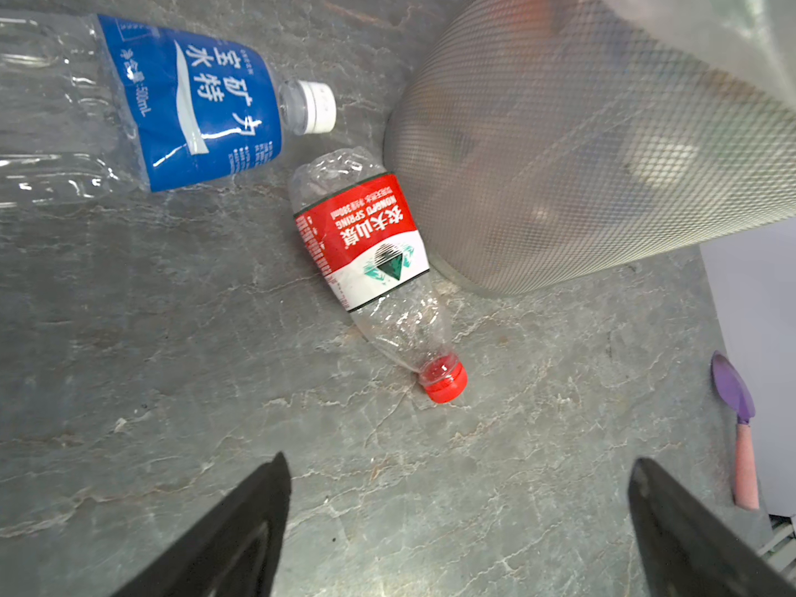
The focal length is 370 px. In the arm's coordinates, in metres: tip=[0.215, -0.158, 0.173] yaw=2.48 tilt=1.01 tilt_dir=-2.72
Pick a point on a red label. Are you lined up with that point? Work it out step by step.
Red label: at (363, 216)
Going straight down, the gripper lands at: (279, 459)
Error right in the image ≈ 0.016 m
Error up in the image ≈ 0.129 m
Image right, in the arm's axes = (cos(yaw), sin(yaw)) = (cos(2.48), sin(2.48)) = (-0.789, 0.614)
Image up, in the arm's axes = (-sin(yaw), cos(yaw)) = (-0.614, -0.789)
Move = error right * image right + error up * image up = 0.016 * (-0.789, 0.614) + 0.129 * (-0.614, -0.789) = (-0.092, -0.092) m
New position = tip + move = (0.215, -0.158) + (-0.092, -0.092) = (0.123, -0.250) m
Distance to move = sqrt((-0.092)^2 + (-0.092)^2) = 0.130 m
Lined up (within 0.02 m)? 0.130 >= 0.02, so no
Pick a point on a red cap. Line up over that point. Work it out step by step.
Red cap: at (445, 379)
Going straight down, the gripper lands at: (279, 459)
Error right in the image ≈ 0.094 m
Error up in the image ≈ 0.044 m
Image right, in the arm's axes = (cos(yaw), sin(yaw)) = (cos(2.48), sin(2.48)) = (-0.789, 0.614)
Image up, in the arm's axes = (-sin(yaw), cos(yaw)) = (-0.614, -0.789)
Move = error right * image right + error up * image up = 0.094 * (-0.789, 0.614) + 0.044 * (-0.614, -0.789) = (-0.101, 0.023) m
New position = tip + move = (0.215, -0.158) + (-0.101, 0.023) = (0.114, -0.135) m
Distance to move = sqrt((-0.101)^2 + 0.023^2) = 0.104 m
Lined up before the move (within 0.02 m)? 0.104 >= 0.02, so no
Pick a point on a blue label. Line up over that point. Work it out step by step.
Blue label: at (197, 84)
Going straight down, the gripper lands at: (279, 459)
Error right in the image ≈ -0.079 m
Error up in the image ≈ 0.169 m
Image right, in the arm's axes = (cos(yaw), sin(yaw)) = (cos(2.48), sin(2.48)) = (-0.789, 0.614)
Image up, in the arm's axes = (-sin(yaw), cos(yaw)) = (-0.614, -0.789)
Move = error right * image right + error up * image up = -0.079 * (-0.789, 0.614) + 0.169 * (-0.614, -0.789) = (-0.041, -0.182) m
New position = tip + move = (0.215, -0.158) + (-0.041, -0.182) = (0.174, -0.340) m
Distance to move = sqrt((-0.041)^2 + (-0.182)^2) = 0.187 m
Lined up before the move (within 0.02 m)? 0.187 >= 0.02, so no
